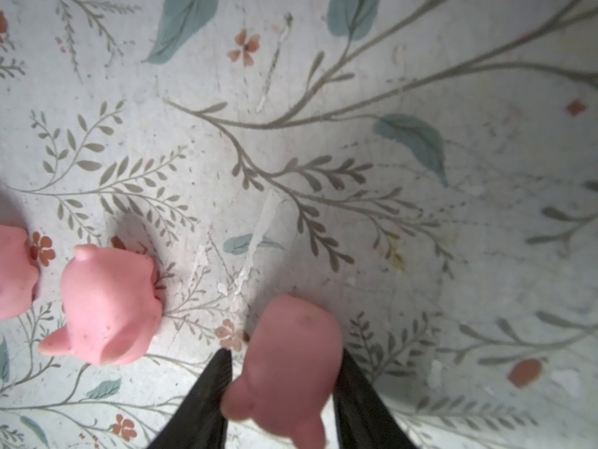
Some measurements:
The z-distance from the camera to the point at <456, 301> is 8.6 centimetres.
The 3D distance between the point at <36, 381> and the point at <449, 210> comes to 22.4 centimetres.
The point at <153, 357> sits 11.5 centimetres from the camera.
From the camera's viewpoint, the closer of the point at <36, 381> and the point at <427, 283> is the point at <427, 283>.
